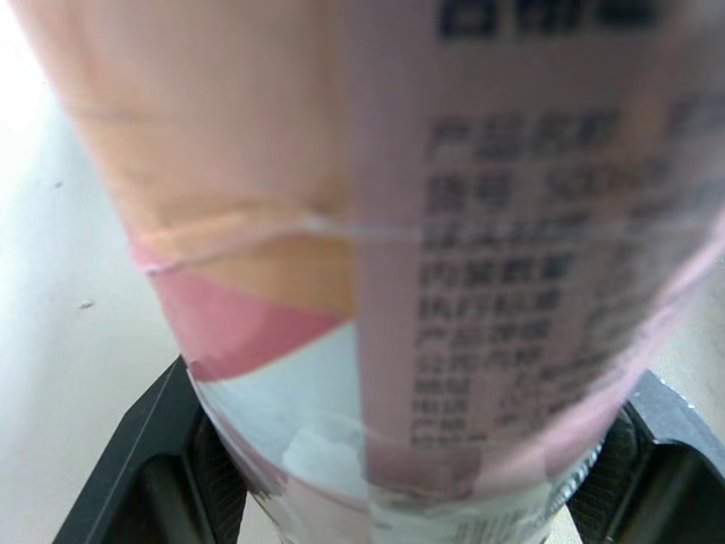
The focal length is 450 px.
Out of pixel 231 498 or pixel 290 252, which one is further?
pixel 231 498

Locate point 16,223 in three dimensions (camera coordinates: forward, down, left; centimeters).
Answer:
(14.1, -1.5, 11.2)

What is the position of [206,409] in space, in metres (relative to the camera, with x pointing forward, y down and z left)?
(0.064, 0.020, 0.023)

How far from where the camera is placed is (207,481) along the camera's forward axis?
0.212ft

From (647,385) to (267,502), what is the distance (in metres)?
0.060

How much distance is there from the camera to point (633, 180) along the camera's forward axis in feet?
0.144

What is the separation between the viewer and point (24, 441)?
4.57 inches

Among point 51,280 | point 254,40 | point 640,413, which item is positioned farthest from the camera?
point 51,280

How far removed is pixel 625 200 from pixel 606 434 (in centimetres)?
3.9

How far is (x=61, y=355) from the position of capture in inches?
4.87

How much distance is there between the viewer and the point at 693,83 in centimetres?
4.0

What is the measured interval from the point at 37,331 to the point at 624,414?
147mm

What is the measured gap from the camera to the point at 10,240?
14.0 cm

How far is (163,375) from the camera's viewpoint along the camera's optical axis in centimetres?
7.0

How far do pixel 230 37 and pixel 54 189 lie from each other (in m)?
0.138

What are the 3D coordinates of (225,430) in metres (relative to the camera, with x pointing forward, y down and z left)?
(0.062, 0.022, 0.019)

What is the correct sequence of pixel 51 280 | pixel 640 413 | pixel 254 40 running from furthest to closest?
1. pixel 51 280
2. pixel 640 413
3. pixel 254 40

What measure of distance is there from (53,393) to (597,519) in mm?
131

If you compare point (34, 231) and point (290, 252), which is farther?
point (34, 231)

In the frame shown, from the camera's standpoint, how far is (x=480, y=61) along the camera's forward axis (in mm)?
38

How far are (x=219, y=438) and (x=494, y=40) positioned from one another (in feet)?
0.204

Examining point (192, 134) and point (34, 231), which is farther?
point (34, 231)

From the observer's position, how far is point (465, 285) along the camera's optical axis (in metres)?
0.046
